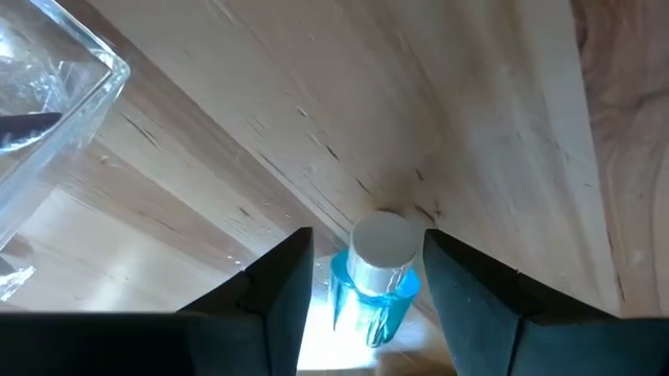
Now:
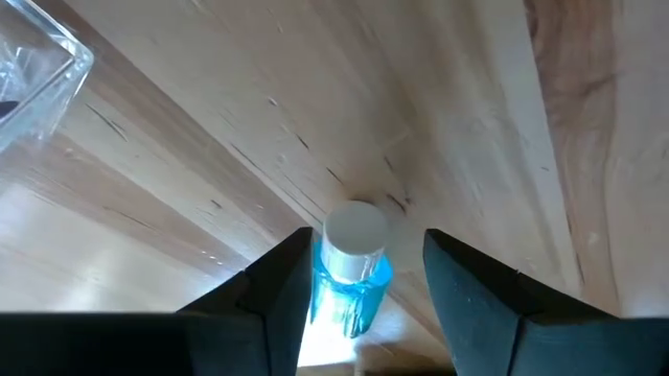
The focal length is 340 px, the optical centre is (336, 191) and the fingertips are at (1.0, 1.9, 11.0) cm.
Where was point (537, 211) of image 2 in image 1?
[576, 228]
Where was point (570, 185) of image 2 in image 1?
[613, 201]
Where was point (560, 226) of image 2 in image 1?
[601, 243]
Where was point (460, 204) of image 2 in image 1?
[493, 218]
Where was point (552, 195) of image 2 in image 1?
[593, 211]
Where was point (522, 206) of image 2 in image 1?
[559, 222]
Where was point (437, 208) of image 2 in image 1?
[469, 221]
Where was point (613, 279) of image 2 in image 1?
[656, 298]
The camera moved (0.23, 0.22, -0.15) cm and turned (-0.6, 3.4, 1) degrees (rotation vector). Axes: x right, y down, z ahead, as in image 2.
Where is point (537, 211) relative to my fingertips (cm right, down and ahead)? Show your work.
Same point in image 1: (576, 228)
Lens distortion: small, but the parallax is too slight for a reliable depth
Depth ~ 10.0 cm
Right of the camera = (x - centre x) * depth / focal length = (537 - 336) * 10.0 / 340 = 5.9 cm
Down from the camera = (y - centre y) * depth / focal length = (211 - 191) * 10.0 / 340 = 0.6 cm
Offset = (right, down, depth) - fingertips = (5.9, 0.6, 10.0) - (1.0, 1.9, 11.0) = (4.9, -1.3, -1.0) cm
Between the fingers? maybe
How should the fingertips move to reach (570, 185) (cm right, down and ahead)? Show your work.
Same point in image 1: (613, 201)
Lens distortion: small, but the parallax is too slight for a reliable depth
Depth ~ 9.1 cm
Right of the camera = (x - centre x) * depth / focal length = (570 - 336) * 9.1 / 340 = 6.3 cm
Down from the camera = (y - centre y) * depth / focal length = (185 - 191) * 9.1 / 340 = -0.2 cm
Offset = (right, down, depth) - fingertips = (6.3, -0.2, 9.1) - (1.0, 1.9, 11.0) = (5.3, -2.1, -1.9) cm
Between the fingers? no
